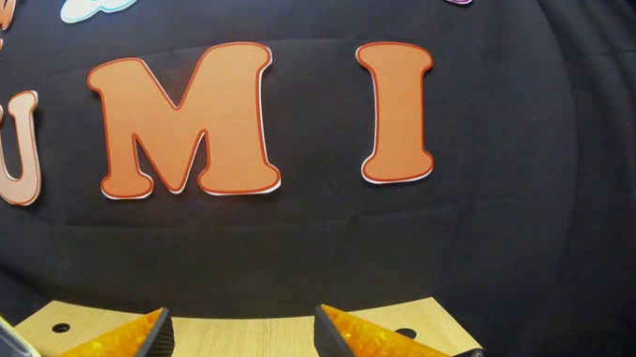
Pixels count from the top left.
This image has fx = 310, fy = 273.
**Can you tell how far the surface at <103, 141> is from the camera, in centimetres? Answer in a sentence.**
Along the camera's viewing axis, the surface at <103, 141> is 45.3 centimetres out.

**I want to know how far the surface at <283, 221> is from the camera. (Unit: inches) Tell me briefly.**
The surface at <283, 221> sits 21.7 inches from the camera.

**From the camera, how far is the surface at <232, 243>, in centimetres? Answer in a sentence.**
The camera sees the surface at <232, 243> at a depth of 54.8 centimetres.

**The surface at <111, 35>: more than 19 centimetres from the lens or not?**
Yep

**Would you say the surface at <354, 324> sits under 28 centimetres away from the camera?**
Yep

